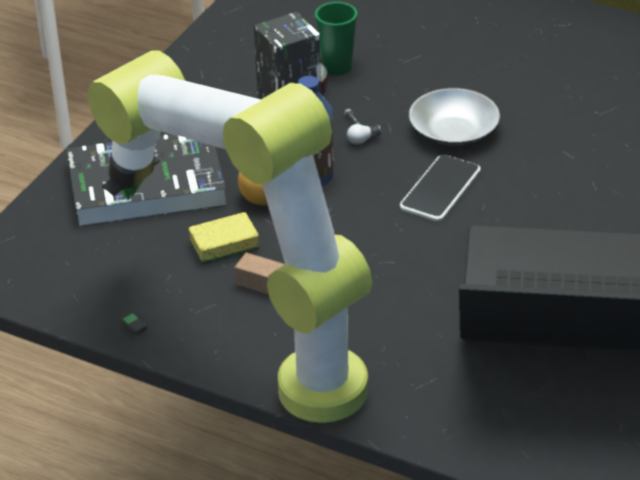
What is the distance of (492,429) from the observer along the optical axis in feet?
7.92

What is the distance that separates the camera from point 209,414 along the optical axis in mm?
3606

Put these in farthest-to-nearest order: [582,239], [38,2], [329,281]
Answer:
[38,2]
[582,239]
[329,281]

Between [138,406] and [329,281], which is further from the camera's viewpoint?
[138,406]

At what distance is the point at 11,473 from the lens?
11.478 ft

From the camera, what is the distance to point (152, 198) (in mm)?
2751

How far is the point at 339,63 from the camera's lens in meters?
3.02

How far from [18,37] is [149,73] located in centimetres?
231.0

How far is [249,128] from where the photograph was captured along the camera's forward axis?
220.7cm

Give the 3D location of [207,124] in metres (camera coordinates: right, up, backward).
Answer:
(-0.139, 0.143, -2.296)

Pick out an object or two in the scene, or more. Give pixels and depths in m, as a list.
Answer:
- bulb (362,133): 2.875 m
- phone (440,188): 2.792 m

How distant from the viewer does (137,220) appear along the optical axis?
2.76 meters

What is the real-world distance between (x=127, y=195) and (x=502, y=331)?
55.7 cm

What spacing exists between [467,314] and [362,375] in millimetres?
160

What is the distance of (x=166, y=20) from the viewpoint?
184.22 inches

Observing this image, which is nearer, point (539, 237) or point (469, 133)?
point (539, 237)

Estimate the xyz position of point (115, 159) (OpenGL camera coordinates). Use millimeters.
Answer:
(-278, 109, -2520)

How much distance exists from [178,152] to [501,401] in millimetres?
689
